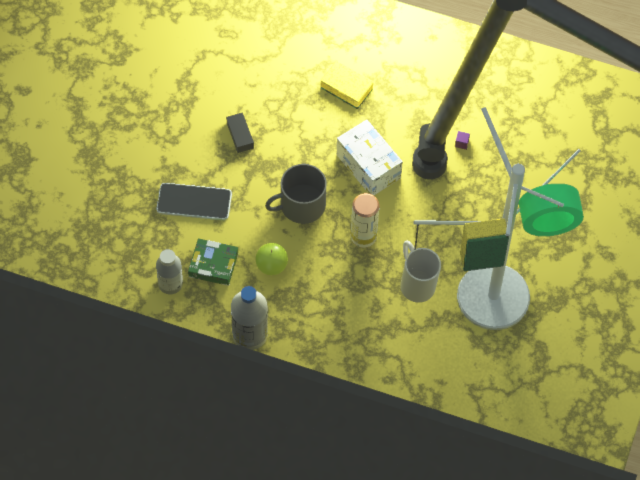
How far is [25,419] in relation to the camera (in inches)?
167.44

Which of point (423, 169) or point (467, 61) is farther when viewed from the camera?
point (423, 169)

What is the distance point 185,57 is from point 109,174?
321mm

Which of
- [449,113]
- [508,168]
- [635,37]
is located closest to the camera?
[508,168]

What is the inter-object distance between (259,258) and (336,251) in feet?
0.55

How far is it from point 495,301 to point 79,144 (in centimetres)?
91.4

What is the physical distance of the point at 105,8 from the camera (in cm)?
448.8

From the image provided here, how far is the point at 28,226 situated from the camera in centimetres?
423.5

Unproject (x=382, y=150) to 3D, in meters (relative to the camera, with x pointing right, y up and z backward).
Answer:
(0.126, 0.181, -4.255)

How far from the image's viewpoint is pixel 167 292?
13.654 ft

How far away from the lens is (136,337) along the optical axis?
370.4 cm

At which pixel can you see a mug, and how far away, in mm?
(419,273), 4037 mm

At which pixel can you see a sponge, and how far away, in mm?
[346,84], 4372 mm

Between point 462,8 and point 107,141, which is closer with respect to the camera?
point 107,141

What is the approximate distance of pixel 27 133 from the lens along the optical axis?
14.233 feet

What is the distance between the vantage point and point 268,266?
4.15 metres

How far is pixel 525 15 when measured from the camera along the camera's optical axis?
5490mm

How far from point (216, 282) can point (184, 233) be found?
0.13m

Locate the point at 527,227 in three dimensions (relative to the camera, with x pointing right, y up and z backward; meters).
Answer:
(0.376, 0.023, -3.821)
